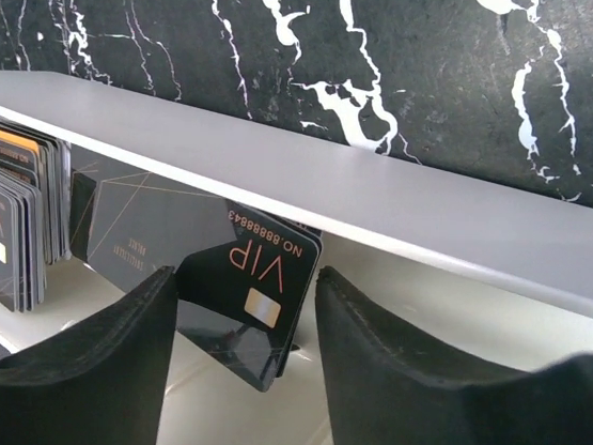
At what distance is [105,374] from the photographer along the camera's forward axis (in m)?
0.072

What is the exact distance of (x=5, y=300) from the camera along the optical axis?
0.618 ft

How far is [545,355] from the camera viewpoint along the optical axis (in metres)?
0.157

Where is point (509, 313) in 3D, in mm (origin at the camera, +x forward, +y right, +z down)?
(159, 69, 30)

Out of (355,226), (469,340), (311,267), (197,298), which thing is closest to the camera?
(355,226)

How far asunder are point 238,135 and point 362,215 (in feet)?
0.243

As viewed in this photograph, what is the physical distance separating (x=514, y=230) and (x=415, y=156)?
6.3 cm

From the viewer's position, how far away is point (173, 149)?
12.4 cm

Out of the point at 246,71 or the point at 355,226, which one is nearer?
the point at 355,226

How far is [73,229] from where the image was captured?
0.183 metres

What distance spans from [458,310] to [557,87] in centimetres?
7.7

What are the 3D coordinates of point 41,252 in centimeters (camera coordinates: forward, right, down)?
(18.4, -10.7, 1.3)

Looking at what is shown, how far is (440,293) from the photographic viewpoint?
0.168 m

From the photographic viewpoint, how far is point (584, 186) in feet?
0.467

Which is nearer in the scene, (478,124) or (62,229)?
(478,124)

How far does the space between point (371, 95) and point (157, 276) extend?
9.6 centimetres

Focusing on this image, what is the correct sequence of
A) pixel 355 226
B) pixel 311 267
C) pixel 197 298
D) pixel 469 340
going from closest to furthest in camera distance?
pixel 355 226 → pixel 311 267 → pixel 197 298 → pixel 469 340

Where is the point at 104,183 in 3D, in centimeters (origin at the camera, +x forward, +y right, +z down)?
(16.2, -7.0, -1.4)

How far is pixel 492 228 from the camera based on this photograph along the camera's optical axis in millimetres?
104

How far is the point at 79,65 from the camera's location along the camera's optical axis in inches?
9.19

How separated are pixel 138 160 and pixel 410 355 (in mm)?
78

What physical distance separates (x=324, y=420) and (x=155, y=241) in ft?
0.293

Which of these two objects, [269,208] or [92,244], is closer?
[269,208]
